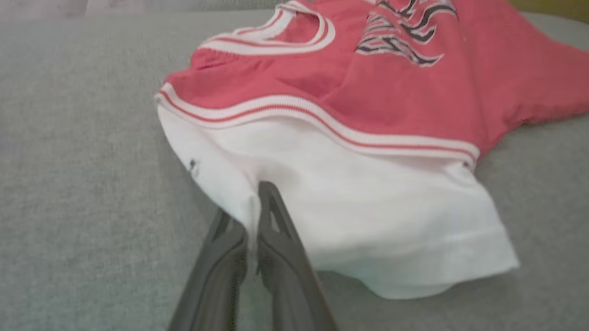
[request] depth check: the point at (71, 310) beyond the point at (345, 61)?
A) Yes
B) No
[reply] B)
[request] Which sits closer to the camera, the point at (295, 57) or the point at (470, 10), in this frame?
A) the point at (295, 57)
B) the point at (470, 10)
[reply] A)
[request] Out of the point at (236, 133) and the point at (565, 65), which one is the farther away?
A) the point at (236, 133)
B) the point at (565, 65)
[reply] B)
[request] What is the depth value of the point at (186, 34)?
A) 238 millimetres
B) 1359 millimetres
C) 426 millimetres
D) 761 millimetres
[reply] A)
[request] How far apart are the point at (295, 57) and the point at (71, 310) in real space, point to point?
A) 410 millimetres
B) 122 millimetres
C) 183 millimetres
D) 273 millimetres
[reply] C)
